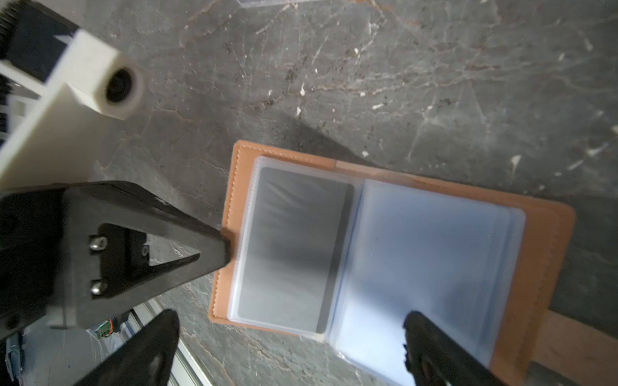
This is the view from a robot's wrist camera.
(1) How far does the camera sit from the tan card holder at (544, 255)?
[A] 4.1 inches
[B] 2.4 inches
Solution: [A]
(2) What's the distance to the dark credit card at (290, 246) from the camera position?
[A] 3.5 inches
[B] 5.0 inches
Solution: [B]
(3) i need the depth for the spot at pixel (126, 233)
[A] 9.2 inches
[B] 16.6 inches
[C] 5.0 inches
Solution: [C]
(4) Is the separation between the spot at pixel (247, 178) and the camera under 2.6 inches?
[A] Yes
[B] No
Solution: [B]
